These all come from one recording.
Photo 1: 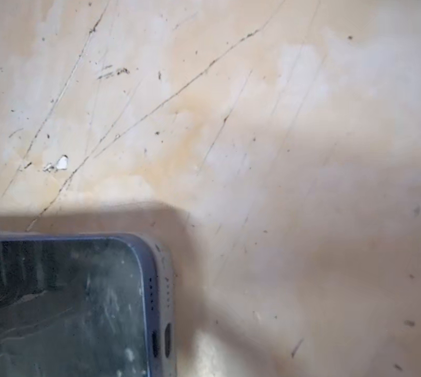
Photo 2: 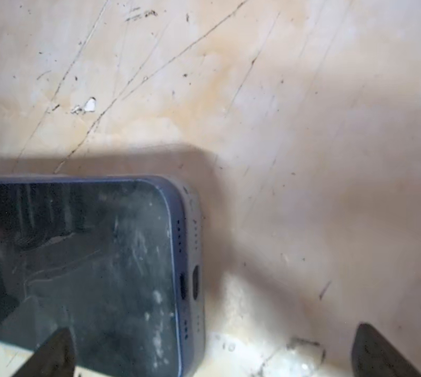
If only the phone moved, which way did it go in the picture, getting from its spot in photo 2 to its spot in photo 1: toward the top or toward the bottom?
toward the bottom
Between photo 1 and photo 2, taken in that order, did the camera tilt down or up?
down
